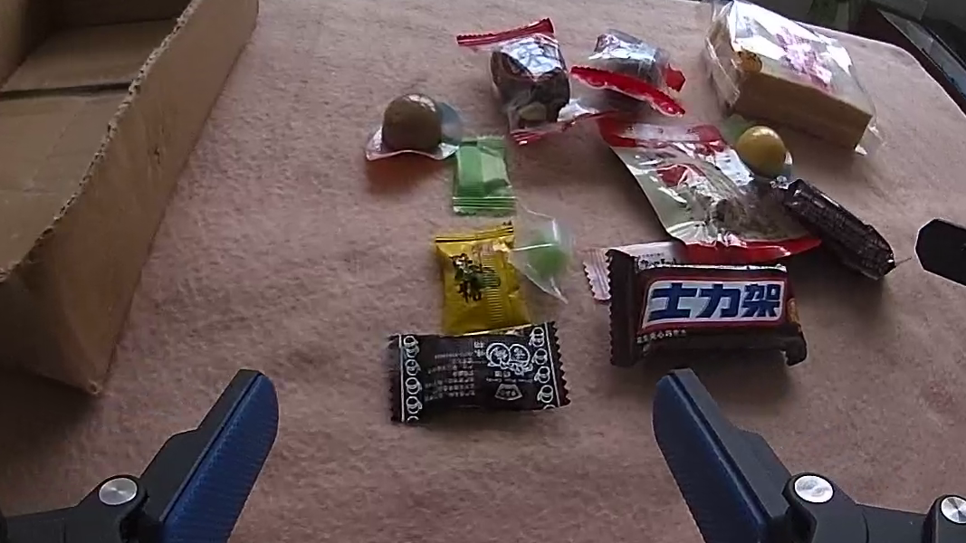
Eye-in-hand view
When the black snack packet at (x=493, y=368) and the small black packet at (x=856, y=242) are slid together sideways, which edge of the black snack packet at (x=493, y=368) makes contact, right or left?

right

From the viewpoint of someone facing the lens, which side is the small black packet at (x=856, y=242) on when compared to the black snack packet at (x=493, y=368), left or right?

left

